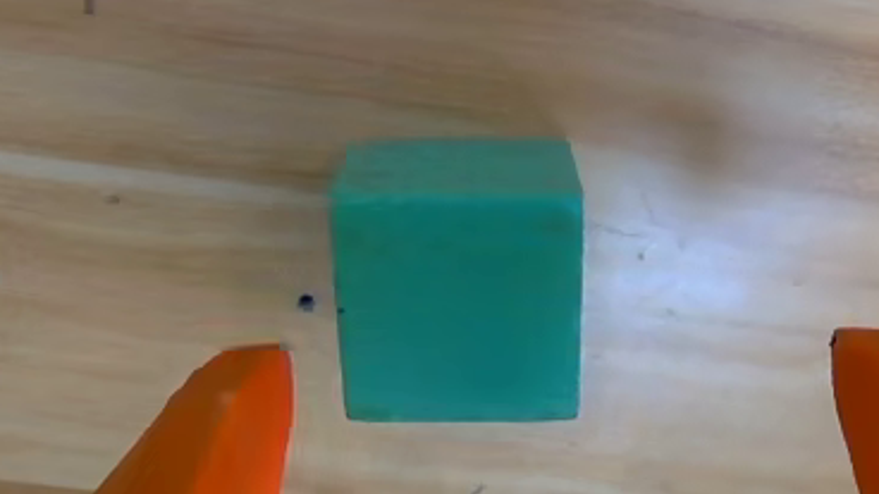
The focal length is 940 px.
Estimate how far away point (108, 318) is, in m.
0.20
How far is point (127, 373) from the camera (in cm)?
20.4
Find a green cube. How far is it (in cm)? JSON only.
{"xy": [457, 235], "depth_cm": 14.8}
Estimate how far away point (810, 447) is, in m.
0.21
